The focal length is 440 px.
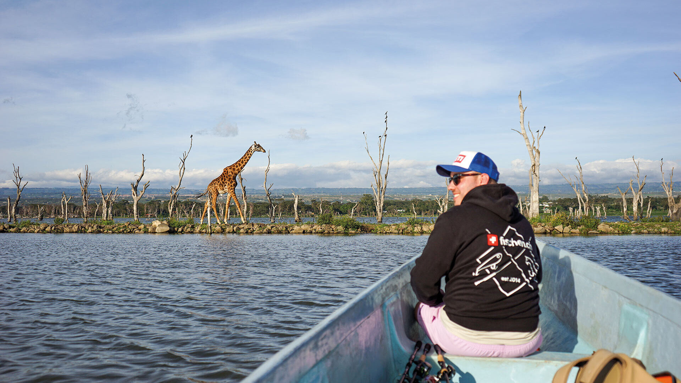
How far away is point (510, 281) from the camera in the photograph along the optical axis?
8.79 ft

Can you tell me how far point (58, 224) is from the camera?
117 ft

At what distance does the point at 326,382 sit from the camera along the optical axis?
7.14ft

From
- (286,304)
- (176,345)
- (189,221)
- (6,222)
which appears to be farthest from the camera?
(6,222)

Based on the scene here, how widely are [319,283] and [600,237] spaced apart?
1973cm

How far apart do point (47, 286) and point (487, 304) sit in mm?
10424

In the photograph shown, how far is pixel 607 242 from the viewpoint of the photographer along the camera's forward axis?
2012 cm

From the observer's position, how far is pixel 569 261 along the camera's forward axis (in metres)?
4.40

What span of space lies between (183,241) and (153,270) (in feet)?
37.1

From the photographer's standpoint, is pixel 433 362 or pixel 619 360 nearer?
pixel 619 360

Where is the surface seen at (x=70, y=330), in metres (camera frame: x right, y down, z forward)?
(-3.95, 2.04, 6.41)

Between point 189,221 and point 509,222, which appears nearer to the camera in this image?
point 509,222

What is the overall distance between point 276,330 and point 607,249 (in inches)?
618

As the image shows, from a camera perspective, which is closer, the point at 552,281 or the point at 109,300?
the point at 552,281

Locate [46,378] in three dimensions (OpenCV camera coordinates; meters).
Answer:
(-3.13, 2.00, 4.67)

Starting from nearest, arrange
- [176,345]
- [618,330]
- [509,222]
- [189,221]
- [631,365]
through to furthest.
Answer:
[631,365], [509,222], [618,330], [176,345], [189,221]

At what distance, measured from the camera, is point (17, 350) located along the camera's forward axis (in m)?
5.53

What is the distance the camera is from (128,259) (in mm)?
15055

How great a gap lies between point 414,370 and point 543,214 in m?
32.3

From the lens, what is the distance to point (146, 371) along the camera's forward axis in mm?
4855

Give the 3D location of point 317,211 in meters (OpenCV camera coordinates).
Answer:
(-3.84, 3.42, 73.44)

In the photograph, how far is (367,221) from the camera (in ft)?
176

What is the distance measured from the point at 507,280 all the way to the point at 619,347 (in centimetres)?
138
